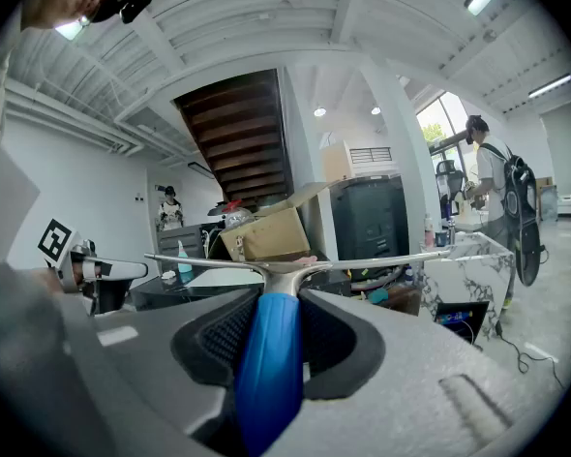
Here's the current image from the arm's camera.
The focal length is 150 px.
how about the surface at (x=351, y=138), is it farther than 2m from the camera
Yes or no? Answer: yes
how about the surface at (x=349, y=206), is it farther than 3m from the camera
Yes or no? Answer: no
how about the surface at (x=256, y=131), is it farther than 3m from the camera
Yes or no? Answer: no
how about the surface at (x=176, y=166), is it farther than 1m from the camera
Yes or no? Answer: yes
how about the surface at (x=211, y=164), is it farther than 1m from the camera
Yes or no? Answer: yes
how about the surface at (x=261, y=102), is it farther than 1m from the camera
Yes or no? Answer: yes
